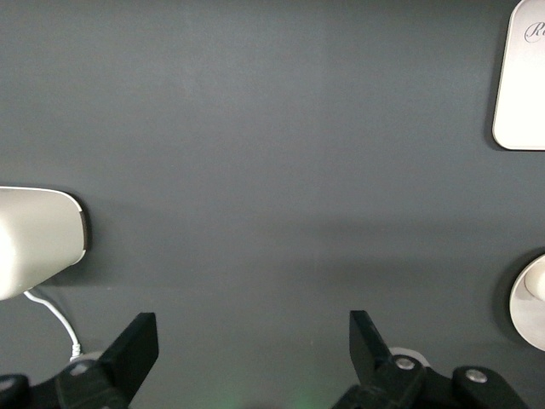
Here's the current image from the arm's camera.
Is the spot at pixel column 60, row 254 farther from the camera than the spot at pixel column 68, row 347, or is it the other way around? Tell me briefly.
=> the spot at pixel column 68, row 347
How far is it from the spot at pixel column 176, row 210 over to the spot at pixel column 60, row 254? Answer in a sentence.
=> My estimate is 0.183 metres.
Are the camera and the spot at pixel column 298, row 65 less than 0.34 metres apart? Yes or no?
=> no
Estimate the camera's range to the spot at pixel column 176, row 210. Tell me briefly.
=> Approximately 0.560 metres.
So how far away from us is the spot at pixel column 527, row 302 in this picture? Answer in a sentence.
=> Its depth is about 0.568 metres.
